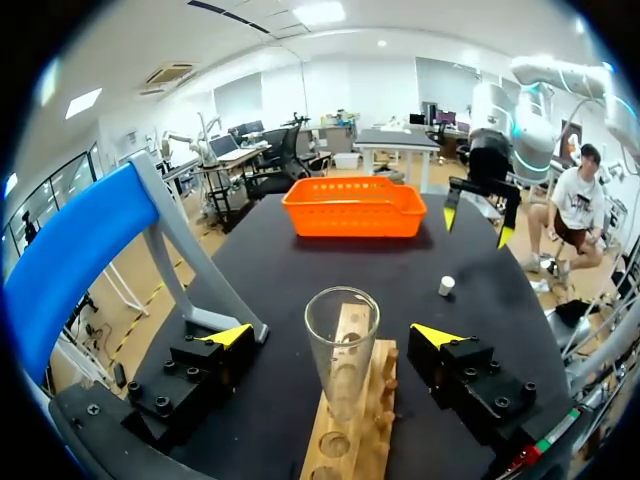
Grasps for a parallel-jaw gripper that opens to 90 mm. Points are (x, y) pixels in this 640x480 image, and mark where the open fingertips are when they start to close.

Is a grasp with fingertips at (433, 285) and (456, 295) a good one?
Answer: Yes

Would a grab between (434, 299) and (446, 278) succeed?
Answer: Yes

